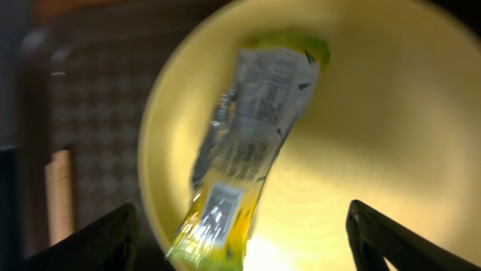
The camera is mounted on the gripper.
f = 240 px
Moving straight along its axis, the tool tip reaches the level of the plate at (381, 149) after 2.0in.
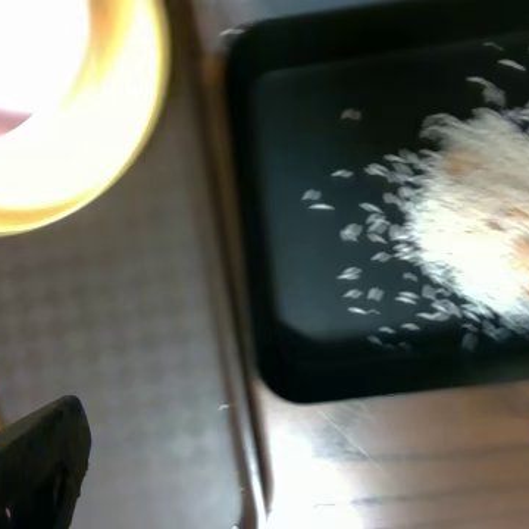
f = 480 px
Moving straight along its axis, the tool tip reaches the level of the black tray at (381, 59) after 8.5in.
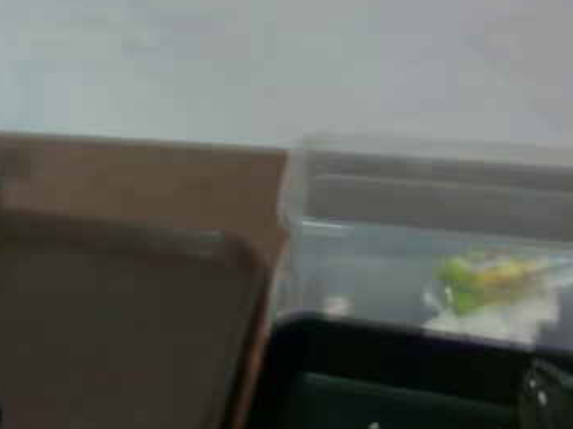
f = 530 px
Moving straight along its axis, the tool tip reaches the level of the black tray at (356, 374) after 6.9in.
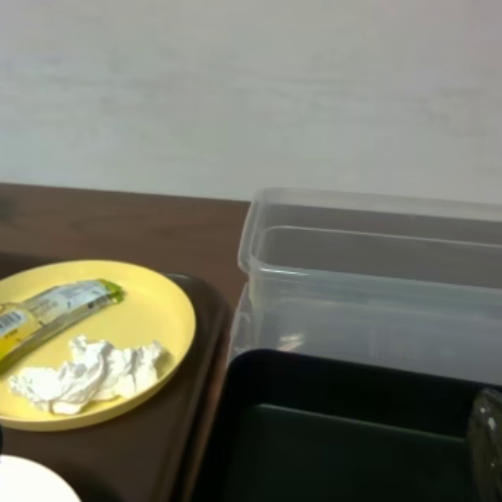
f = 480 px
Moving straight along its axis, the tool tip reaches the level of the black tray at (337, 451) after 5.7in.
